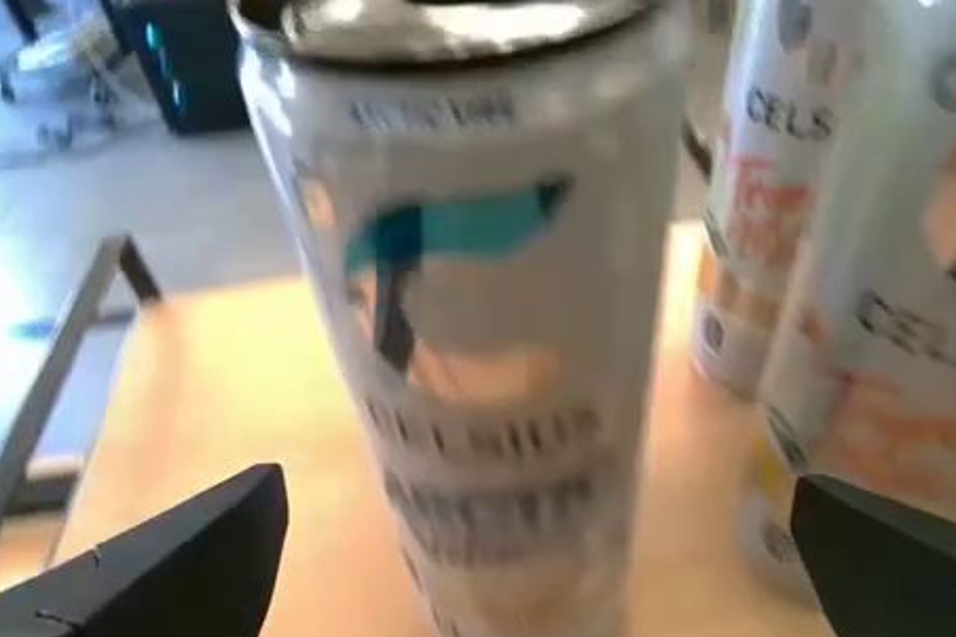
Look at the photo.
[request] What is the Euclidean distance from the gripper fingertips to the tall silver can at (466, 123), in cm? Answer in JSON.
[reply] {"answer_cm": 6}
